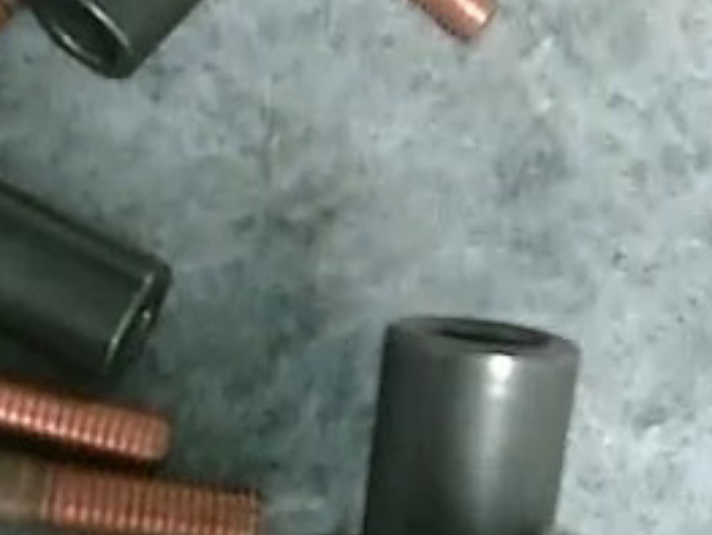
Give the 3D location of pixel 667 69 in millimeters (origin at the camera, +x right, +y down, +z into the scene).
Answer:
(51, -32, 197)

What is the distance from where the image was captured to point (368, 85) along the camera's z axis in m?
0.187

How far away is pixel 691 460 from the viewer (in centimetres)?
17.0

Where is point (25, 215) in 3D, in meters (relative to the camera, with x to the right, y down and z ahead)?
(-0.040, -0.006, 0.158)

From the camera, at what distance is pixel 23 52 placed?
0.182 m

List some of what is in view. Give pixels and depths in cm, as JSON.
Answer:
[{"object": "sleeve", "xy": [471, 463], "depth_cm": 11.1}]

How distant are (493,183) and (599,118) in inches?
0.86

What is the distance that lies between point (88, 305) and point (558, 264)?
0.221 feet

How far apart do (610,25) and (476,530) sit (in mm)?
112

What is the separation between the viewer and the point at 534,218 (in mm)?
182

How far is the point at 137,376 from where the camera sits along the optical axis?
0.544 ft

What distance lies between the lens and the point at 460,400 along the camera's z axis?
0.363 feet

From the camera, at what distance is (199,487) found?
15.6 centimetres

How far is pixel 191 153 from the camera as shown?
7.07 inches

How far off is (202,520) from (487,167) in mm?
68
